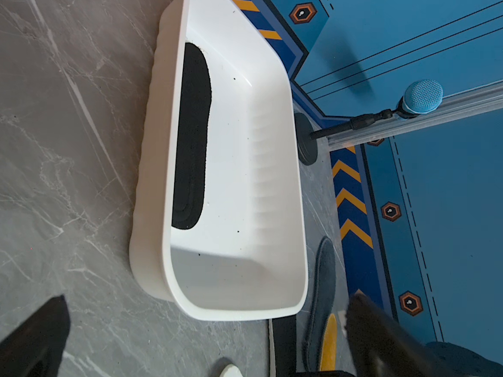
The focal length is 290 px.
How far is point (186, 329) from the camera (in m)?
0.29
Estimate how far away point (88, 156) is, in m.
0.26
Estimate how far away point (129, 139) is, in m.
0.29
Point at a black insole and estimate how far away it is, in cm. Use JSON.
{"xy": [194, 103], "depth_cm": 37.0}
